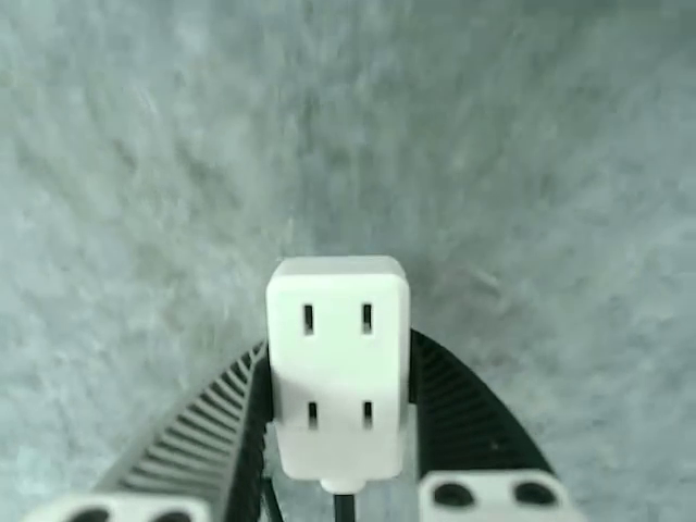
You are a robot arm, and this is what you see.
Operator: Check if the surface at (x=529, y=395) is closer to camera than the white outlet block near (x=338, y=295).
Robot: No
